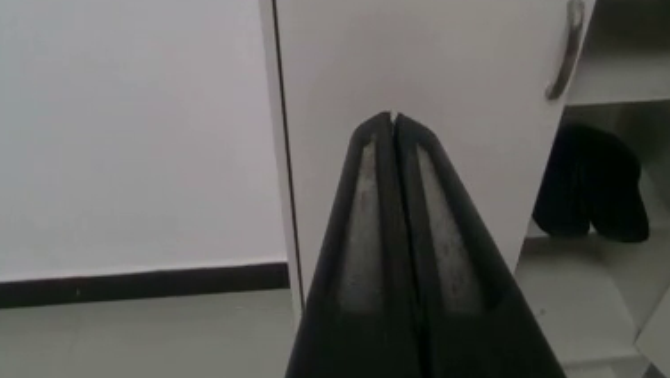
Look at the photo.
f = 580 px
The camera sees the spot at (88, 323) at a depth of 109 centimetres.
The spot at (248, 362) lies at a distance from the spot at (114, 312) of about 28 centimetres.
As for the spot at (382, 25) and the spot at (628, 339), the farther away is the spot at (628, 339).
